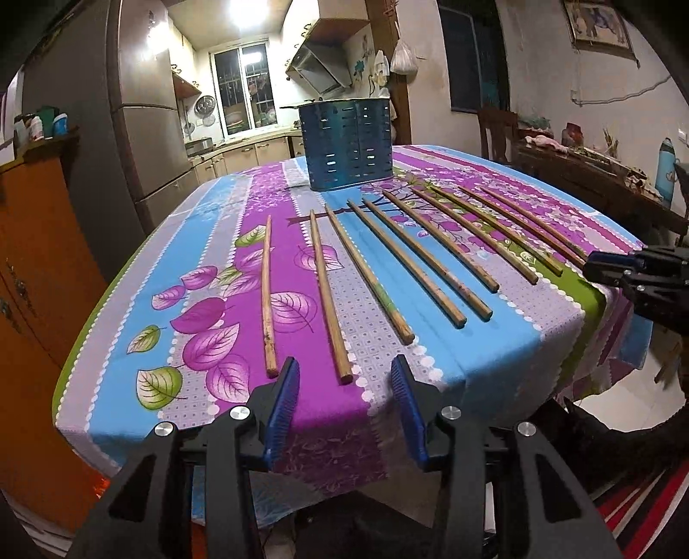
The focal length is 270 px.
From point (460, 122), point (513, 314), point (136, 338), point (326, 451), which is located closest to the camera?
point (326, 451)

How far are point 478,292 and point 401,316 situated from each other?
64 millimetres

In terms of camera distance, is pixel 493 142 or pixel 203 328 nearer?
pixel 203 328

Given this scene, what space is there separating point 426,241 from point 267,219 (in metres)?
0.20

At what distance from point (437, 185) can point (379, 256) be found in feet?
0.78

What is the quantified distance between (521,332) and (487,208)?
0.713 ft

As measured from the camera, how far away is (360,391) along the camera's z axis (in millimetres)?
124

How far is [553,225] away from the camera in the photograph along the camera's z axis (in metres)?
0.25

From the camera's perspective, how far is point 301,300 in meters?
0.19

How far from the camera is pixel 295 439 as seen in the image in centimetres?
11.3

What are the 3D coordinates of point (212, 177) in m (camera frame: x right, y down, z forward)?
(-1.056, -0.927, 1.796)

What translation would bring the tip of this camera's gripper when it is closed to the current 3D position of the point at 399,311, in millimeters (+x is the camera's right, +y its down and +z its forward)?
(36, -23, 36)

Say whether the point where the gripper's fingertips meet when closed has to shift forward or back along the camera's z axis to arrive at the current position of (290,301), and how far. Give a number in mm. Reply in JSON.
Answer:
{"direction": "forward", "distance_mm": 56}

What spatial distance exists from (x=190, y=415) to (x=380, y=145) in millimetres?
424

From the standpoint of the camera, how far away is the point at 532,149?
2.828 feet

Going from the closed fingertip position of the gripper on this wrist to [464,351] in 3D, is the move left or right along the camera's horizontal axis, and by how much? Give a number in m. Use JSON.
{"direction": "right", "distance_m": 0.067}

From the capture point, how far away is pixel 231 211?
0.38 meters

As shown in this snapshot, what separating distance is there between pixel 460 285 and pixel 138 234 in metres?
0.99

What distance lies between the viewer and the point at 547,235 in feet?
0.75

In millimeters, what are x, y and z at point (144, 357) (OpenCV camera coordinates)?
(-149, 48, 152)

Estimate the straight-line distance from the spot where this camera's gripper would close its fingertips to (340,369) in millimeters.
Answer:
4

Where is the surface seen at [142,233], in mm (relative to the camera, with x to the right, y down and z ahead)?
(-707, -209, 719)

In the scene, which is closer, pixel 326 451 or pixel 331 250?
pixel 326 451

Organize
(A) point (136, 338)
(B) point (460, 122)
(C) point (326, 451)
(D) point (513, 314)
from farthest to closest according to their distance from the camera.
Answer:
1. (B) point (460, 122)
2. (A) point (136, 338)
3. (D) point (513, 314)
4. (C) point (326, 451)

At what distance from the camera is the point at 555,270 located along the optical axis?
0.18 m

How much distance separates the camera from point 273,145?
269.2cm
